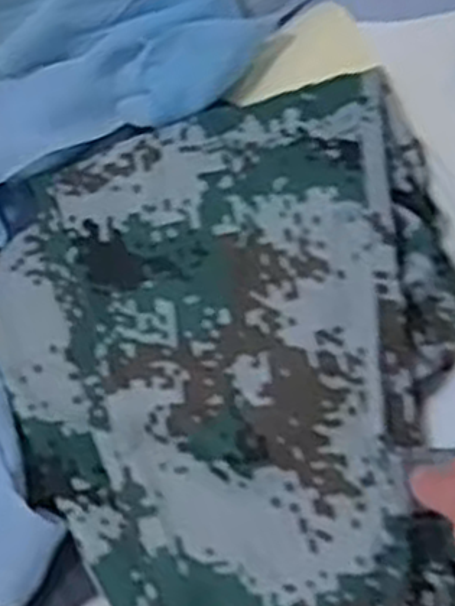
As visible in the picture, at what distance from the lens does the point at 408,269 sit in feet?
2.199

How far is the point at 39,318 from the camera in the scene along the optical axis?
2.364ft

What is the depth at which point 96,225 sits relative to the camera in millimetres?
750

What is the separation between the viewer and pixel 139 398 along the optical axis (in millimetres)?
701

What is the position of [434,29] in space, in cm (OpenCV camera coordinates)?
(14.9, -19.8, 77.3)

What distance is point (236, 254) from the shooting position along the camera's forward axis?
70.9 cm

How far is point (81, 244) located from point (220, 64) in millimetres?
167

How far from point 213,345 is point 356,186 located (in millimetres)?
139

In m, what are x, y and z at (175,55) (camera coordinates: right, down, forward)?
(-0.038, -0.179, 0.777)

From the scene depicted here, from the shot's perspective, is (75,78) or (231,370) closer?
(231,370)

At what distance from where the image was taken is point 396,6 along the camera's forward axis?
88.6cm

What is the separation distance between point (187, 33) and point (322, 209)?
187 mm

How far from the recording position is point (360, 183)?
0.679 m

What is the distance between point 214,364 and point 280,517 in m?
0.105

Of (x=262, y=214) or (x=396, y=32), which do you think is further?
(x=396, y=32)

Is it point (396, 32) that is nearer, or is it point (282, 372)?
point (282, 372)

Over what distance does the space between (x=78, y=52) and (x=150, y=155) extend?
10.4 centimetres

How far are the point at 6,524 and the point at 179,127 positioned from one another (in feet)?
0.959

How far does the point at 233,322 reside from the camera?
0.704 metres

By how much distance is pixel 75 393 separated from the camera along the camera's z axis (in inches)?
28.02

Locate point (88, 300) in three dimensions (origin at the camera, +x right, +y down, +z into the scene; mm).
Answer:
(-92, -2, 724)
